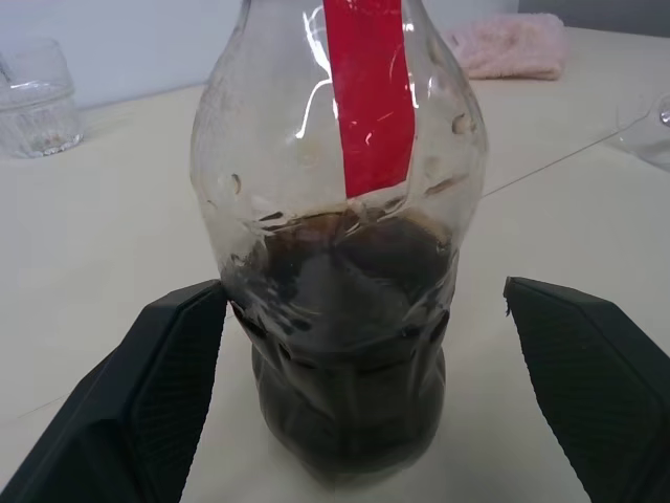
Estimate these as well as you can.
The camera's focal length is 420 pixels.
distance from the spot at (x=293, y=399) to the spot at (x=97, y=388), in centimeters? approximately 5.2 centimetres
For this image, determine the depth of the spot at (x=293, y=399). Measure in centimeters. approximately 10.3 centimetres
What's the distance between the spot at (x=200, y=310) and the spot at (x=526, y=340), in centimeters? approximately 7.2 centimetres
Can you estimate how far the spot at (x=554, y=405) is from the spot at (x=603, y=310), in centimeters? approximately 2.2 centimetres
What's the range from the camera to the spot at (x=97, y=388), in centimeters? approximately 6.0 centimetres
